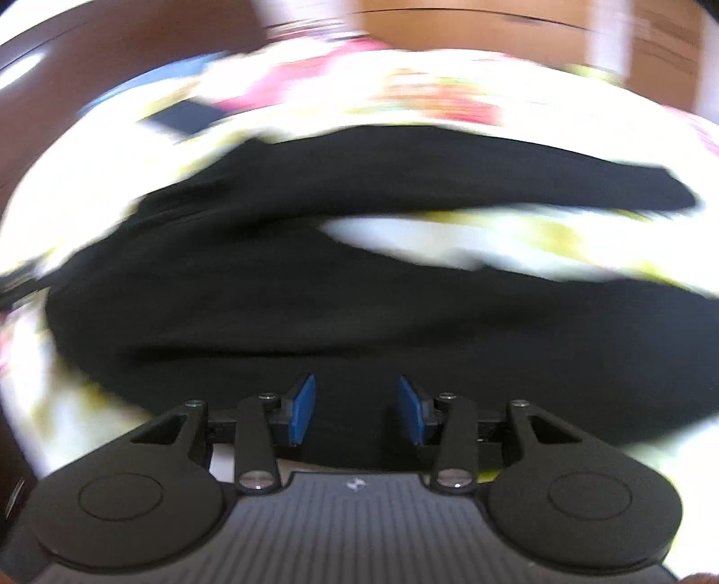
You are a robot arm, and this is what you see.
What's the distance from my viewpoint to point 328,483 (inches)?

2.2 inches from the camera.

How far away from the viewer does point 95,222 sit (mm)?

About 395 millimetres from the camera.

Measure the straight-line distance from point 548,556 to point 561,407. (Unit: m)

Roughly 0.148 metres in a straight line.

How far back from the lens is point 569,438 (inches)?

Estimated at 2.6 inches.

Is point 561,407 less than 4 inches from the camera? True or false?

False.

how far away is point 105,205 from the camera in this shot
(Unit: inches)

16.4 inches from the camera.

